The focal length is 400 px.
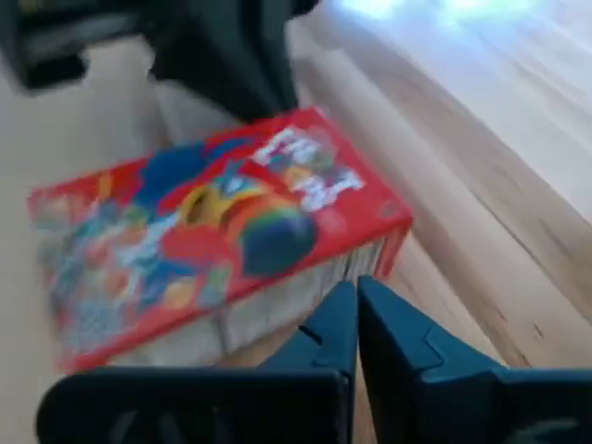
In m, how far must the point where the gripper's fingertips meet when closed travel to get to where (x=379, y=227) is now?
0.037

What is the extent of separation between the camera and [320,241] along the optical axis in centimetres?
13.4

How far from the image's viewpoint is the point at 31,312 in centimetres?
16.2

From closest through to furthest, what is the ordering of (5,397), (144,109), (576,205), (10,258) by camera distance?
(5,397), (10,258), (576,205), (144,109)

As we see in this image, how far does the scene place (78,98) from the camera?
24.3 cm

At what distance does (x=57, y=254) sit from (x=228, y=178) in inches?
2.37

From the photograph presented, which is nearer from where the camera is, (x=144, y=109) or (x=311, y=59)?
(x=144, y=109)

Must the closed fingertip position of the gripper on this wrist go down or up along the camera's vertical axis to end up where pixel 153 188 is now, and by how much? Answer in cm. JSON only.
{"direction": "up", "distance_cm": 3.1}

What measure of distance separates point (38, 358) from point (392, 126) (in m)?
0.203

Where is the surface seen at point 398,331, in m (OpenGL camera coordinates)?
(0.019, -0.020, -0.071)

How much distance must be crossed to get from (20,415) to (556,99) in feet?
1.071

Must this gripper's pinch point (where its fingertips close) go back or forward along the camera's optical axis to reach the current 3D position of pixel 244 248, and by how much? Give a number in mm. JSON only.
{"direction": "forward", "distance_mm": 23}

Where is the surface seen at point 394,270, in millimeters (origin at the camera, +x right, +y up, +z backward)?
(44, -22, -175)

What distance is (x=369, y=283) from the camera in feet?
0.321

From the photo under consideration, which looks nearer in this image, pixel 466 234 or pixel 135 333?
pixel 135 333

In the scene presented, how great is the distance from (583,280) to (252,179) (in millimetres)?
155

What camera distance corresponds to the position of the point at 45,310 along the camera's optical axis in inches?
6.41

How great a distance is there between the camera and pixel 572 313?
0.536 ft

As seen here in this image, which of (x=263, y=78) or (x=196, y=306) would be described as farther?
(x=263, y=78)

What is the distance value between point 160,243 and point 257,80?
0.097 metres

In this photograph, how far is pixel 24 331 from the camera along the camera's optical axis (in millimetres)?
158

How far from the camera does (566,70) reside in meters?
0.275

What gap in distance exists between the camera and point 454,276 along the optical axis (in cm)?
17.4

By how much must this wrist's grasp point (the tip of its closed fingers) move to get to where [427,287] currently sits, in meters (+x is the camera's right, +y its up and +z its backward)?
(0.040, -0.010, -0.062)

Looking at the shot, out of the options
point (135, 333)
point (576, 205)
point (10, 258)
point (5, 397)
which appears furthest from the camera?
point (576, 205)

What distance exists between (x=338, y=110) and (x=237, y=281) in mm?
152

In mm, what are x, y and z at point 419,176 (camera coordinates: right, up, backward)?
(66, 24, -209)
